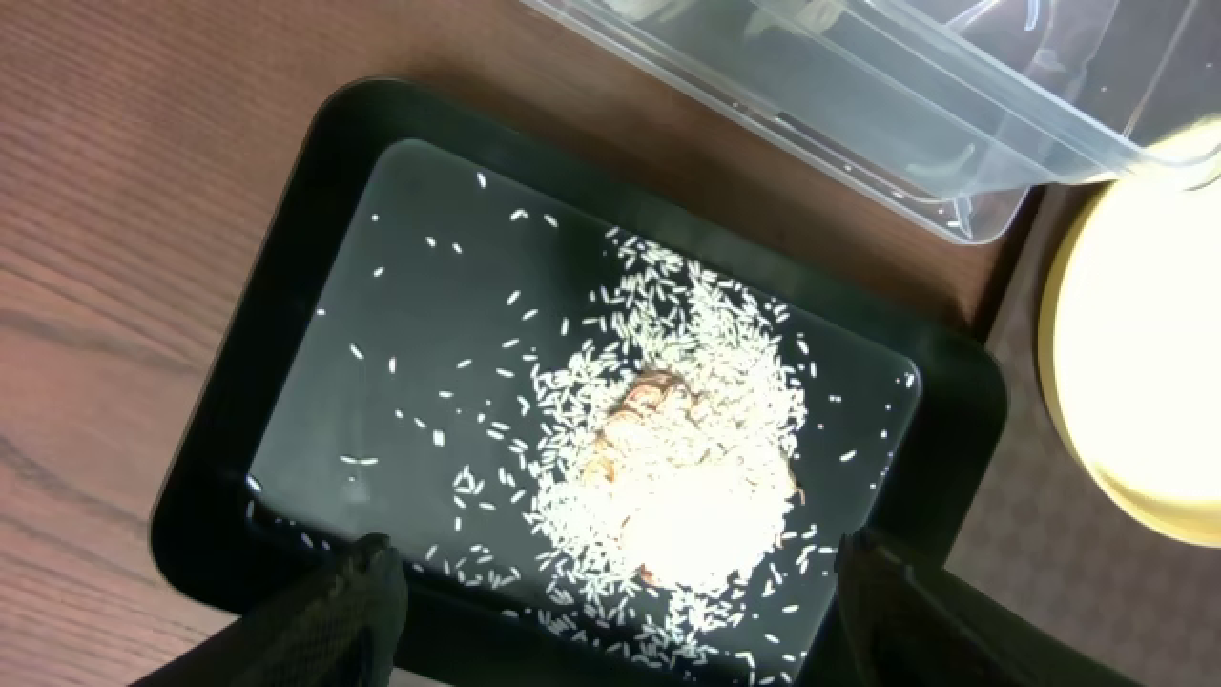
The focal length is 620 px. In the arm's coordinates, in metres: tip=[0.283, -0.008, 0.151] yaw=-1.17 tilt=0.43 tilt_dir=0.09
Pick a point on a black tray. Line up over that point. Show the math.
Black tray: at (395, 153)
Where the gripper would land: (557, 409)
Error right in the image ≈ -0.063 m
Error up in the image ≈ 0.100 m
Image right, in the arm's axes = (cos(yaw), sin(yaw)) = (cos(-1.17), sin(-1.17)) = (0.390, -0.921)
Image up, in the arm's axes = (-sin(yaw), cos(yaw)) = (0.921, 0.390)
Move = error right * image right + error up * image up = -0.063 * (0.390, -0.921) + 0.100 * (0.921, 0.390) = (0.068, 0.097) m
New position = tip + move = (0.283, -0.008) + (0.068, 0.097) = (0.351, 0.089) m
Distance to move = sqrt(0.068^2 + 0.097^2) = 0.118 m
Lined up before moving (within 0.02 m)? 0.118 >= 0.02, so no
